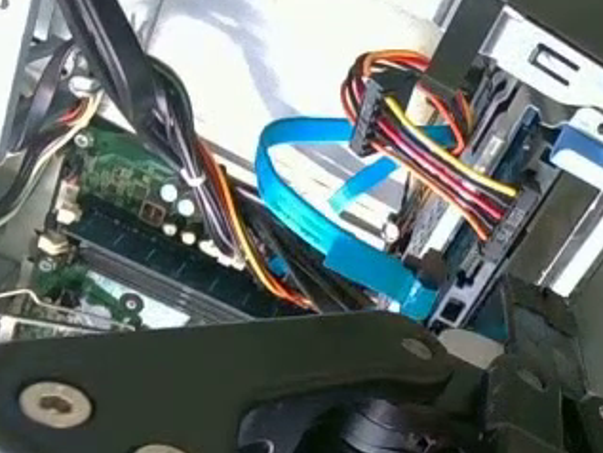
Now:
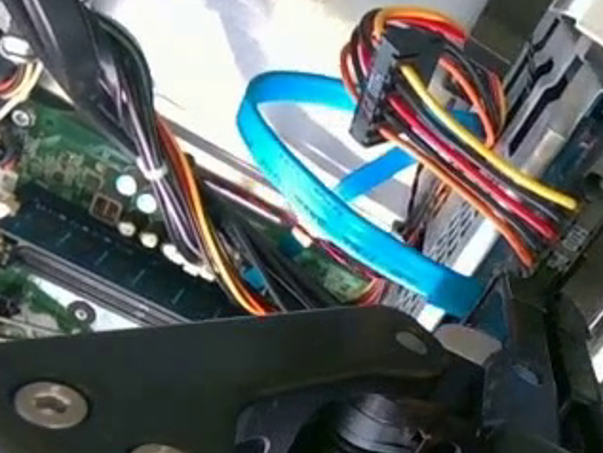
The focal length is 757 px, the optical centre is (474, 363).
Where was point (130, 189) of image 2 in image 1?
[172, 196]
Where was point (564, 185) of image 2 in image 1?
[508, 179]
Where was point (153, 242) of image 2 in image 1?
[191, 240]
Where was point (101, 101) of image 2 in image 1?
[154, 126]
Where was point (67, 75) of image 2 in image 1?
[132, 108]
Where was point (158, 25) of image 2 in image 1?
[192, 59]
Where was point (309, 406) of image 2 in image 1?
on the gripper
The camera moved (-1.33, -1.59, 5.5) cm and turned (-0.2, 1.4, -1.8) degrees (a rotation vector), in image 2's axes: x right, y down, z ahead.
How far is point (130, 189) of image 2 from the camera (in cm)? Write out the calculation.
Same point in image 1: (172, 196)
Lens distortion: small
With the camera's turn undone = (172, 196) rotated by (0.2, -1.4, 1.8) degrees = (156, 182)
Shift in x = 156 - 130 = 26 px
Pixels from centre = 156 - 474 = -318 px
Depth = (focal length * move right - pixels from centre * move ahead) / shift = (757 * (-1.33) - (-318) * 5.5) / 26 = (-1006.81 - (-1749)) / 26 = 742.19 / 26 = 28.5 cm
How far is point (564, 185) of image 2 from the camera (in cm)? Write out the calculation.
Same point in image 1: (508, 179)
Lens distortion: small
With the camera's turn undone = (508, 179) rotated by (0.2, -1.4, 1.8) degrees = (495, 177)
Shift in x = 495 - 564 = -69 px
Pixels from centre = 495 - 474 = 21 px
Depth = (focal length * move right - pixels from centre * move ahead) / shift = (757 * (-1.33) - 21 * 5.5) / (-69) = (-1006.81 - 115.5) / (-69) = -1122.31 / (-69) = 16.3 cm
